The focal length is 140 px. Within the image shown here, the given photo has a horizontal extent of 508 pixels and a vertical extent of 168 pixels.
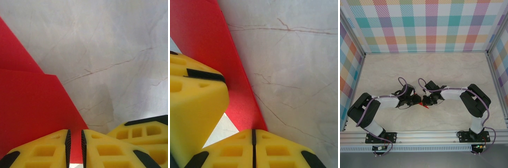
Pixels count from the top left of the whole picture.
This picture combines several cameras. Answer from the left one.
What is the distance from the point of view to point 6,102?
0.213ft

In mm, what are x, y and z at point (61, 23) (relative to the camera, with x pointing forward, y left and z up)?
(84, 14, 38)

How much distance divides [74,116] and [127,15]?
3.94 inches

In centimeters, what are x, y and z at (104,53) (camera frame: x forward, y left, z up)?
(11.3, -1.6, 2.5)

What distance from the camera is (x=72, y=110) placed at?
0.089m

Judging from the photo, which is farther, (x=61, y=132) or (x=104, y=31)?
(x=104, y=31)

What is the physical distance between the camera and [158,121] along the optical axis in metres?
0.113

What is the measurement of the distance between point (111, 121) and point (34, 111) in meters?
0.083

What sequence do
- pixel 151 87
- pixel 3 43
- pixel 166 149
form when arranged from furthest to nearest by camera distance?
1. pixel 151 87
2. pixel 166 149
3. pixel 3 43

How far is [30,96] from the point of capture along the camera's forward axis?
0.071 metres

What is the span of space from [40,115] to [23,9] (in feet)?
0.190

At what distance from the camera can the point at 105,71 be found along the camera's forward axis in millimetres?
117

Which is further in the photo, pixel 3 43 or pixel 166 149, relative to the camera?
pixel 166 149

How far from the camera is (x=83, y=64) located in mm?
101

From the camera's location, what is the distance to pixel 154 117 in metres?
0.119

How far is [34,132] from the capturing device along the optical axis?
3.00 inches

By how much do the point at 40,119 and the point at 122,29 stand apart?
102 mm
